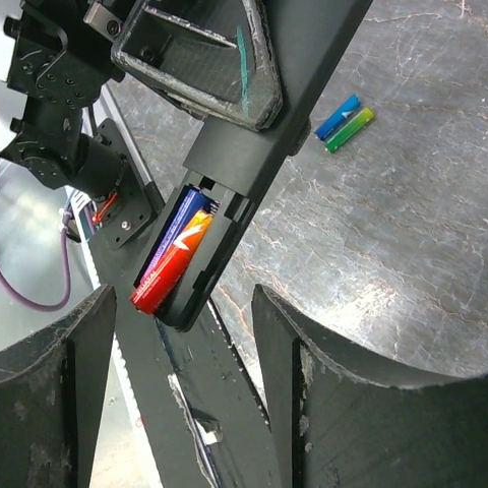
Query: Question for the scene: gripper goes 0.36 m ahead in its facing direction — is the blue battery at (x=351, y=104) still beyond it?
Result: no
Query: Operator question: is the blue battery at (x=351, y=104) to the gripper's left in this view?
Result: no
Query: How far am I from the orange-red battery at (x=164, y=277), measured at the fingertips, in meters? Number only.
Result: 0.013
